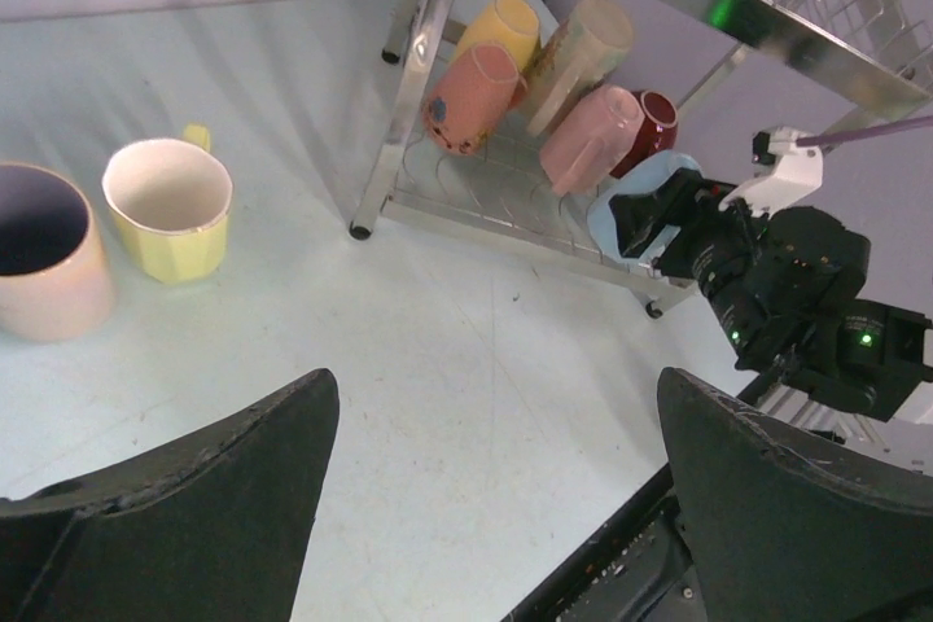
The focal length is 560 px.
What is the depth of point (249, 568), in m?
0.097
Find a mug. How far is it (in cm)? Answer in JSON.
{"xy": [167, 184], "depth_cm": 43.8}
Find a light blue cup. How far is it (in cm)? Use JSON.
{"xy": [636, 182], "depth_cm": 55.6}
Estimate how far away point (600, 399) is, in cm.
63.4
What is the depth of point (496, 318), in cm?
61.6
